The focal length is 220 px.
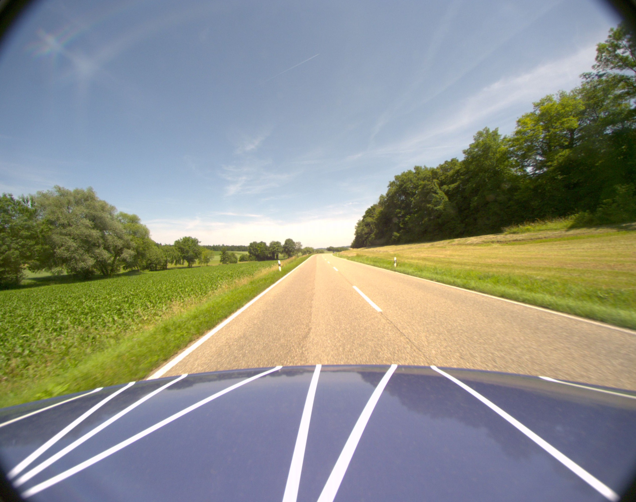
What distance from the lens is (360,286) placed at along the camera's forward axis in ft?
32.5

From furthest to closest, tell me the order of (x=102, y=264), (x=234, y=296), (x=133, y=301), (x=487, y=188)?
1. (x=102, y=264)
2. (x=487, y=188)
3. (x=133, y=301)
4. (x=234, y=296)

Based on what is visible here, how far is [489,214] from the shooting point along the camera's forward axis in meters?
37.0

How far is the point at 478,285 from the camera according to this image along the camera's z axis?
9.34m

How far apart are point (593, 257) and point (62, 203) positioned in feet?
273

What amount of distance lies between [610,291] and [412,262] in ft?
44.4

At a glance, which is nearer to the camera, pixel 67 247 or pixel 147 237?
pixel 67 247

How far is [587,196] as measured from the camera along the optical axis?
87.5ft

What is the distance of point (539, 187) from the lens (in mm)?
30127

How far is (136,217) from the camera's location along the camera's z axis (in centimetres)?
7058

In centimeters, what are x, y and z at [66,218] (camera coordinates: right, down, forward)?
(-5715, -796, 5040)

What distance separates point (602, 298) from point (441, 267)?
8.91 m

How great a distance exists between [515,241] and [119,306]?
32.8 m

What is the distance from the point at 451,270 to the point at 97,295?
29908 mm

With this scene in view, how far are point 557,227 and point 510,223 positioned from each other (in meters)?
16.1

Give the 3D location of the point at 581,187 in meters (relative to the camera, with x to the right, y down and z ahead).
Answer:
(35.03, -8.86, 29.82)

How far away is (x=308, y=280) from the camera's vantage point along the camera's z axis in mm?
12712

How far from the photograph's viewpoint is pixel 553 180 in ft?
97.0

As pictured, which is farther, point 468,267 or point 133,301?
point 133,301

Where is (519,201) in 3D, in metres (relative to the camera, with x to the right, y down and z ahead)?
(29.19, -7.62, 32.61)

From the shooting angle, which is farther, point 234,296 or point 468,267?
point 468,267

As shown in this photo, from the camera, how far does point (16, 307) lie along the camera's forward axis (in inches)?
702

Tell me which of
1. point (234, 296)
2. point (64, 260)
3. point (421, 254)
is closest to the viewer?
point (234, 296)
